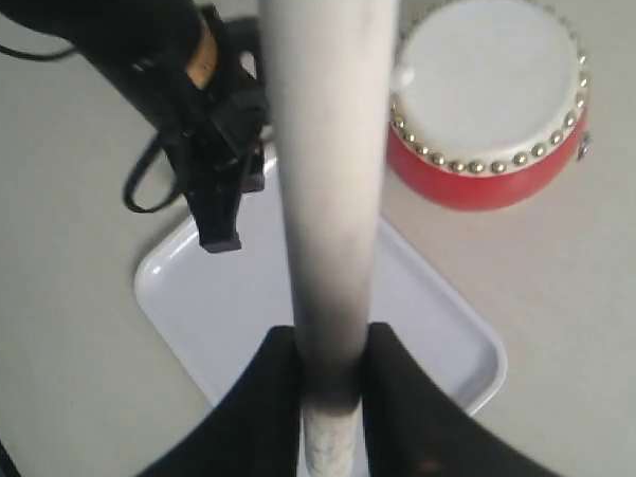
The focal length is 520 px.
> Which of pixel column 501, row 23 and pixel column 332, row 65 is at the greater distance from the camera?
pixel column 501, row 23
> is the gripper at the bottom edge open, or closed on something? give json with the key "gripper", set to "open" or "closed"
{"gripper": "closed"}
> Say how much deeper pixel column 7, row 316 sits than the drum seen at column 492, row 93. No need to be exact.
17 centimetres
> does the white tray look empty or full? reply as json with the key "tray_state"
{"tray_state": "empty"}
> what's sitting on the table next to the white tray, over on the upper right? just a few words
a red drum with a white top
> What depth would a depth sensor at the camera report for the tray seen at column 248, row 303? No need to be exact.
43 centimetres
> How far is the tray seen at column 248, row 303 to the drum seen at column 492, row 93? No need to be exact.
24 centimetres
